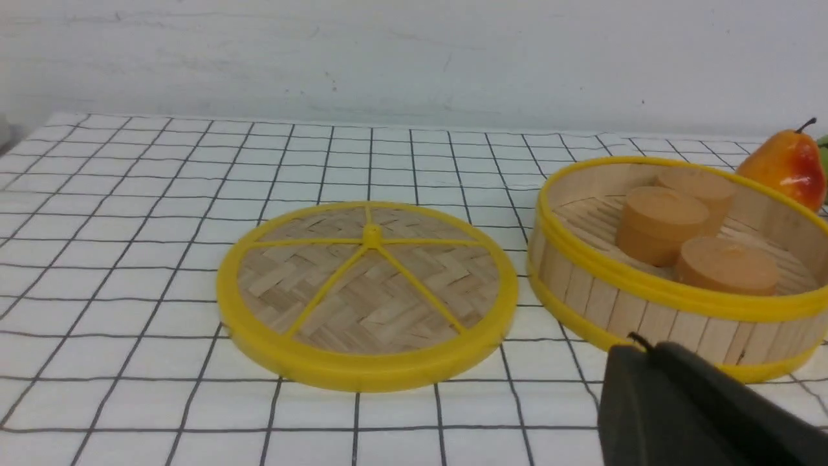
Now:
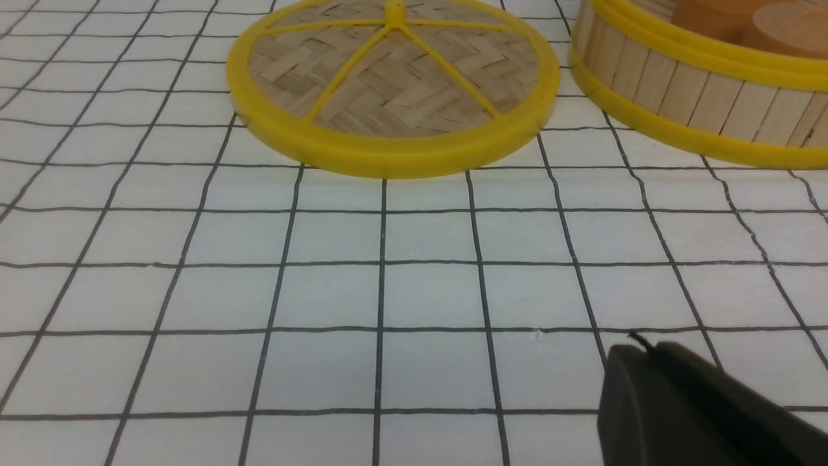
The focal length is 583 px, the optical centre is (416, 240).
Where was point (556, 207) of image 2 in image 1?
[519, 424]
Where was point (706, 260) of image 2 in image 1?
out of view
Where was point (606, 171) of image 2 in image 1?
[564, 386]
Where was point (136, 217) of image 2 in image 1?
[118, 438]
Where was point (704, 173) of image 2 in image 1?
hidden
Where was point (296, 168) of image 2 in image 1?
[274, 382]
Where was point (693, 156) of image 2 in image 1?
hidden
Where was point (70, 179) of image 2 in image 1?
[57, 396]
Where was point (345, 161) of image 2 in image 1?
[321, 377]
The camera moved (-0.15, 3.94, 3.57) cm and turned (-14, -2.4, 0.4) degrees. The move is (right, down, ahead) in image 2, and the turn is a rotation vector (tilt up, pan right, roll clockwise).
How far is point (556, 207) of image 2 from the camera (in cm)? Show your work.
Match in image 1: (519, 424)
Lens distortion: small
With the camera's turn undone = (519, 424) rotated by (14, 2.4, -0.4) degrees = (540, 276)
Parallax in y = 276 - 207 = 69 px
Pixels from centre = 276 - 240 = 36 px
Depth = (focal length × move down - pixels from centre × move ahead) / parallax = (583 × 3.94 - 36 × 3.57) / 69 = (2297.02 - 128.52) / 69 = 2168.5 / 69 = 31.4 cm
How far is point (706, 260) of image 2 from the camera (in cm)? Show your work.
Match in image 1: out of view, so can't triangulate
Depth ≈ 28.9 cm
